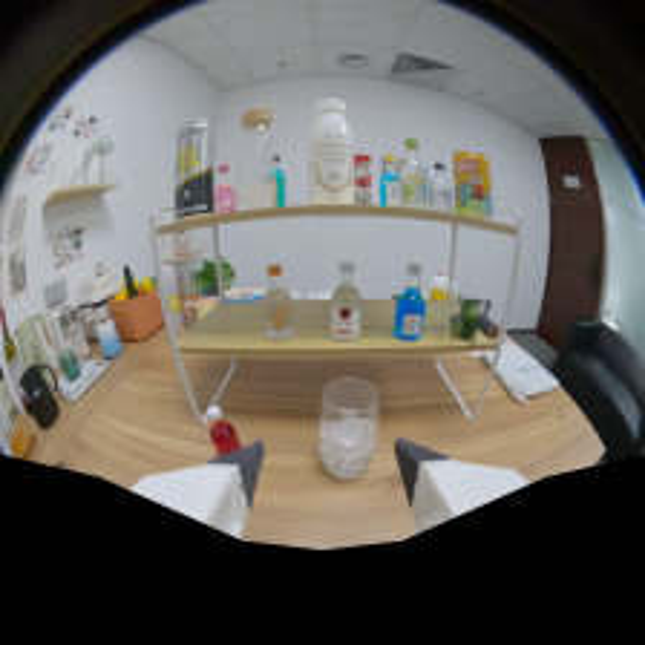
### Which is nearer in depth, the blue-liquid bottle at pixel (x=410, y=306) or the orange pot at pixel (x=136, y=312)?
Depth-wise, of the blue-liquid bottle at pixel (x=410, y=306) and the orange pot at pixel (x=136, y=312), the nearer is the blue-liquid bottle.

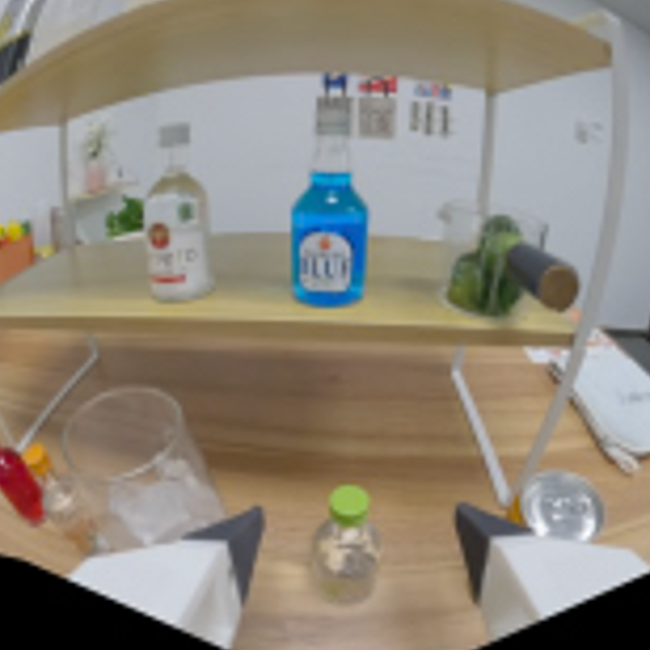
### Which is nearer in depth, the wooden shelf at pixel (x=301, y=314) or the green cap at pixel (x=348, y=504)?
Depth-wise, of the wooden shelf at pixel (x=301, y=314) and the green cap at pixel (x=348, y=504), the nearer is the green cap.

